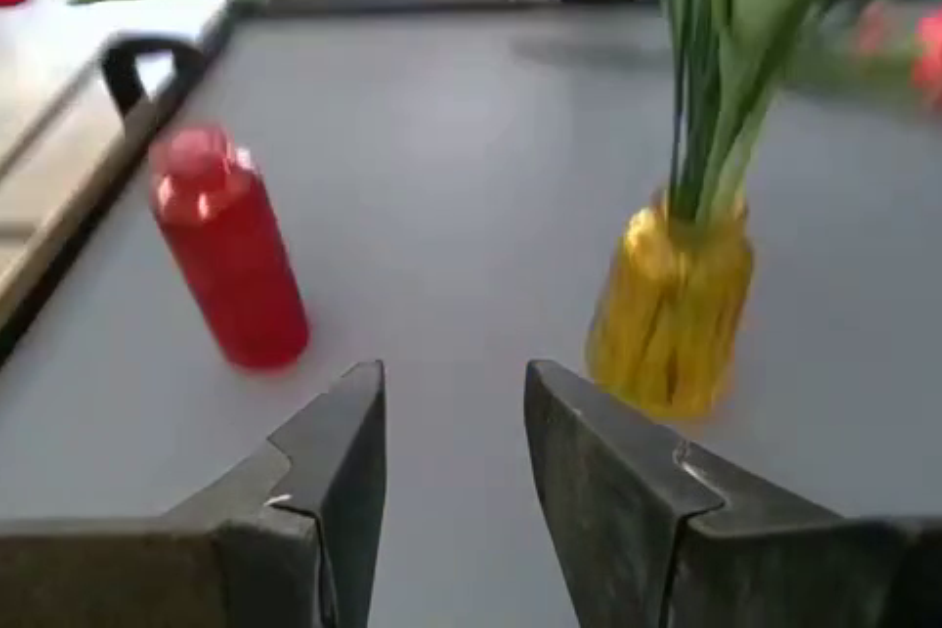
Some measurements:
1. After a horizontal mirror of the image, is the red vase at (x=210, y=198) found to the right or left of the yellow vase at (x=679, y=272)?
Right.
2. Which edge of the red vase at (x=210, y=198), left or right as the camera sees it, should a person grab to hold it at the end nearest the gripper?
Right.
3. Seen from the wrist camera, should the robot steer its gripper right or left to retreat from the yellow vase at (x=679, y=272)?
Left.
